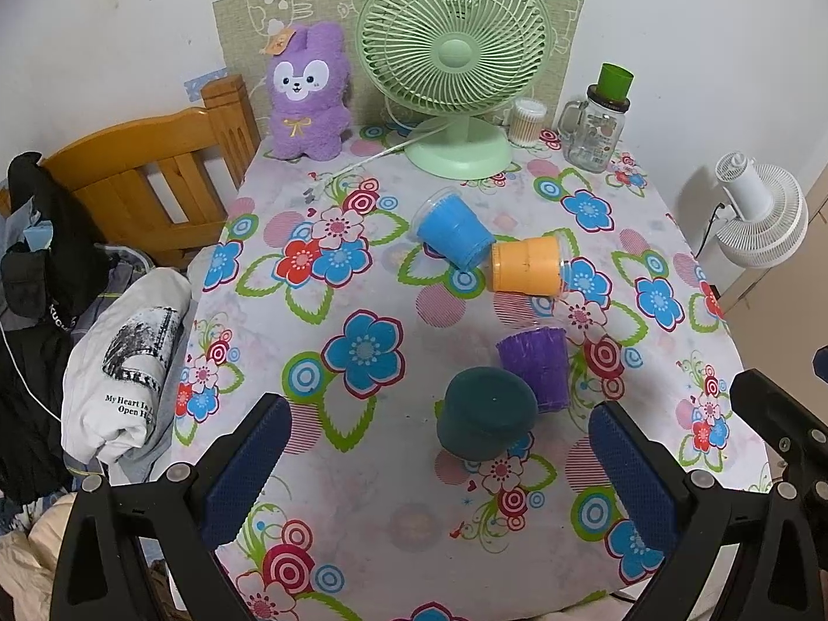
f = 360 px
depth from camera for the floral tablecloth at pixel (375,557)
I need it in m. ~0.249 m.
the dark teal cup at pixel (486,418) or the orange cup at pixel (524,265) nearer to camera The dark teal cup.
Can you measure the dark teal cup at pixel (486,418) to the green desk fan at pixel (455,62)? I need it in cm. ~34.5 cm.
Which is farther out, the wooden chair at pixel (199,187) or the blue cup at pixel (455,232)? The wooden chair.
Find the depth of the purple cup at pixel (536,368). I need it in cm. ~29.6 cm.
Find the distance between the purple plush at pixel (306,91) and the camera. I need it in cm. ~44.5 cm.
